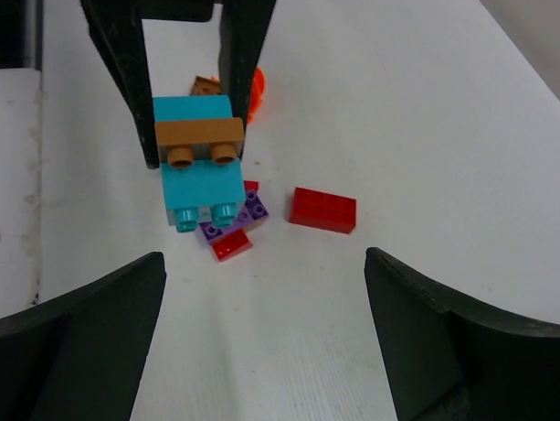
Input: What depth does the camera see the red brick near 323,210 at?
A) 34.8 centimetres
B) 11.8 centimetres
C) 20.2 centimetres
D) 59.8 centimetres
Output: A)
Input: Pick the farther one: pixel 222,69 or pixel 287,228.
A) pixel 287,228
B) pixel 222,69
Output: A)
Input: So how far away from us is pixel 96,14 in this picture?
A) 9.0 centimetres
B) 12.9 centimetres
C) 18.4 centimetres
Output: B)
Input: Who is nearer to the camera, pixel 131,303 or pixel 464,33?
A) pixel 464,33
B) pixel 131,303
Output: B)
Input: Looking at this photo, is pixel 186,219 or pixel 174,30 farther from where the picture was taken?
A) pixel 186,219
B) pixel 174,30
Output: B)
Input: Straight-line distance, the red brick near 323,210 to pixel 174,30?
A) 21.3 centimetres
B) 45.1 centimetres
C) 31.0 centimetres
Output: C)
